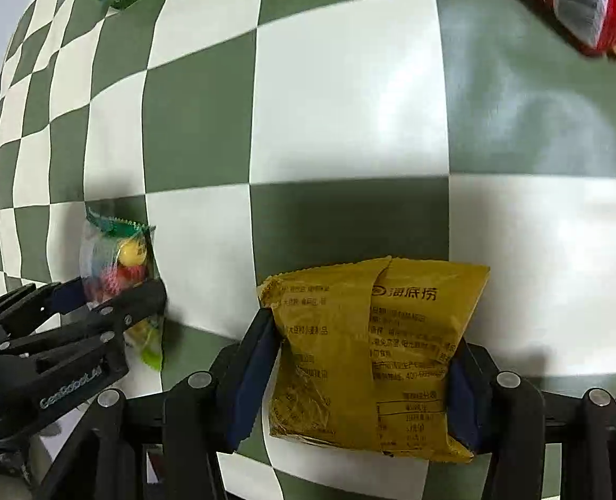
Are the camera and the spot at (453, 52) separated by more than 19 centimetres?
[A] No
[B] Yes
A

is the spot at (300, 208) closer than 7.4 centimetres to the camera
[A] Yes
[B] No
B

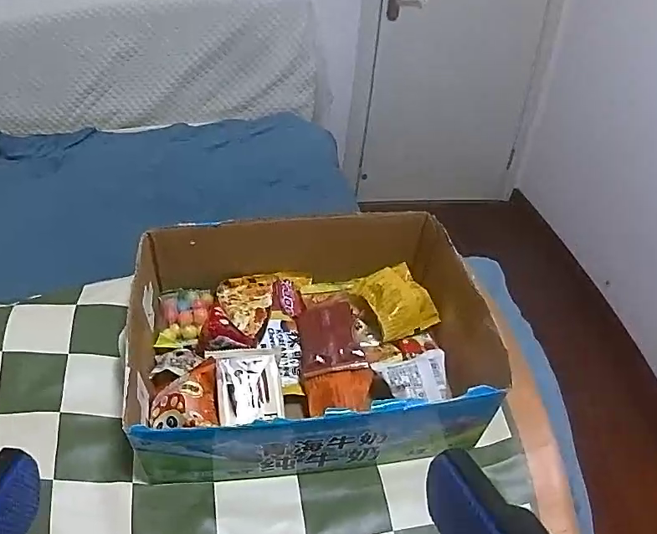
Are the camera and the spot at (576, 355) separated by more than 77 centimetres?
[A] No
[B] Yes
B

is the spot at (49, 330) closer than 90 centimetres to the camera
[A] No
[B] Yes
B

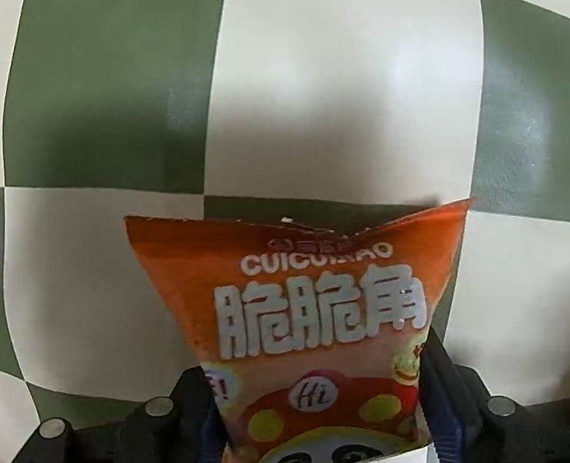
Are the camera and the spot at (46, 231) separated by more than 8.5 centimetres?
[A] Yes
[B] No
A

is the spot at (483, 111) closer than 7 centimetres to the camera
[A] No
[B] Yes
A

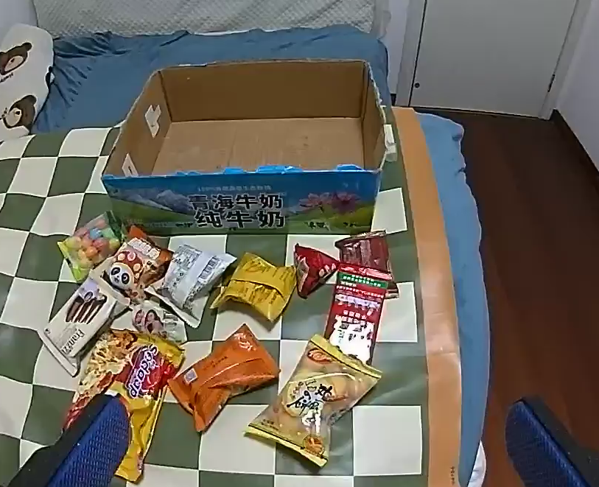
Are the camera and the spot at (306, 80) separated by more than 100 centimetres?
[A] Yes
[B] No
B

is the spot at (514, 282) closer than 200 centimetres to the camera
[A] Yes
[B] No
A

